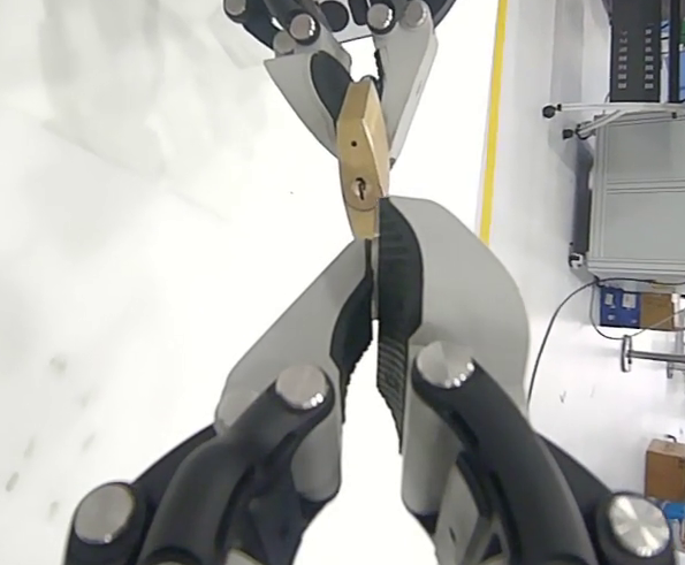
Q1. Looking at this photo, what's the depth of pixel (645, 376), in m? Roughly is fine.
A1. about 4.62 m

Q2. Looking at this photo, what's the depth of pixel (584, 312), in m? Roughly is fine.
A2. about 3.23 m

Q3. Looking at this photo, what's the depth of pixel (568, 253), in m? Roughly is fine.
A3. about 2.93 m

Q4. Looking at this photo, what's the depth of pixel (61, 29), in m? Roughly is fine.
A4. about 0.24 m

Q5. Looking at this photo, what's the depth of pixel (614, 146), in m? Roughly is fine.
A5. about 2.92 m

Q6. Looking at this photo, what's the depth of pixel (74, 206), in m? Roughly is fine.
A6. about 0.25 m

